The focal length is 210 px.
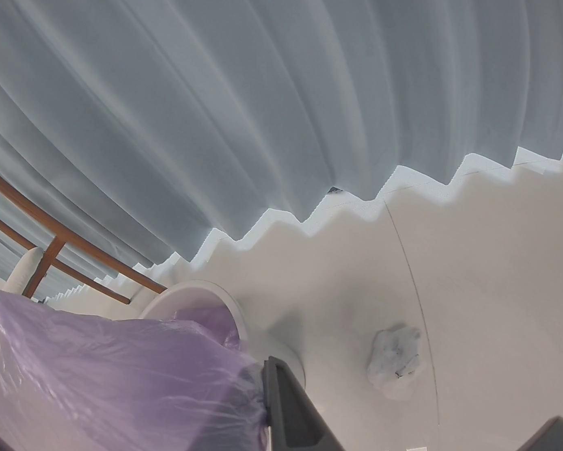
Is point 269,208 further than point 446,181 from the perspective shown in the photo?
Yes

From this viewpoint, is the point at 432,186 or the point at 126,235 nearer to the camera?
the point at 432,186

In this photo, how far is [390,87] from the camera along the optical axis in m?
0.324

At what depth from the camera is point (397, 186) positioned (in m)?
0.488

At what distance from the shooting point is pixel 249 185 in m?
0.547

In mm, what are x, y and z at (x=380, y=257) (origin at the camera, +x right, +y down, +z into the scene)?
(200, 60, 400)

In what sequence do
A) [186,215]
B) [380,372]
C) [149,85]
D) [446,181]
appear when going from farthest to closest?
[186,215], [446,181], [149,85], [380,372]

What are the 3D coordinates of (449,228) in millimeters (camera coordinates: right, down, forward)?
(339, -5, 363)

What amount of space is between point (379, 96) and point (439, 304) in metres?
0.368

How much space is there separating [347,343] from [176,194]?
567 millimetres

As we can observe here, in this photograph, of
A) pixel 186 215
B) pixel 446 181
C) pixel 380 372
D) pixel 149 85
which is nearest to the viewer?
pixel 380 372

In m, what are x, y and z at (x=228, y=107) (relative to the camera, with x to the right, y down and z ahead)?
(-0.100, -0.235, 0.388)

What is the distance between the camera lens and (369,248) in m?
0.425

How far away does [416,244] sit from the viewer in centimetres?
37.9

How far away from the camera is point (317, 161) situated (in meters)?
0.455

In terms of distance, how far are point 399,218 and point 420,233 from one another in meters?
0.059

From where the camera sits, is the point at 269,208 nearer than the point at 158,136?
No

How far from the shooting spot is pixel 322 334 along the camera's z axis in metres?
0.351

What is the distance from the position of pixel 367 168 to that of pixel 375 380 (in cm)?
40.5

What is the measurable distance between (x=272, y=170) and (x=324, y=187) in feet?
0.450

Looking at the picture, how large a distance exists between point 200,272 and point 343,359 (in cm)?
48.8

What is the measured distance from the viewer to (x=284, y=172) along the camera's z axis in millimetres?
437

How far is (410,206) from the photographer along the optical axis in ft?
1.440
